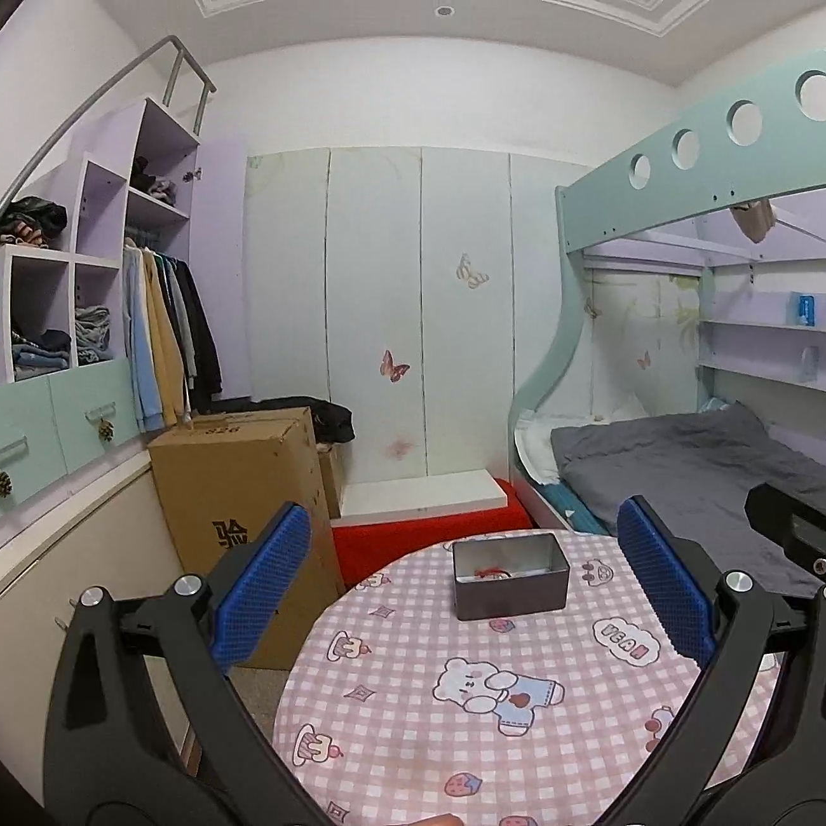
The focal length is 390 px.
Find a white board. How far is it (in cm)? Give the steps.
Pixel: (466, 190)
Endpoints: (422, 313), (511, 311)
Apparent span = sqrt((511 - 422)**2 + (313 - 311)**2) = 89 px
Physical span ~ 38.3 cm
Depth = focal length * physical span / apparent span = 390 * 38.3 / 89 = 167.8 cm
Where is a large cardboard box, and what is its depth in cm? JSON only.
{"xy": [226, 474], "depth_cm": 84.9}
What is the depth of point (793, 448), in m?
1.349
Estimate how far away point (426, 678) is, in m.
0.342
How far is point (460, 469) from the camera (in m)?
1.753
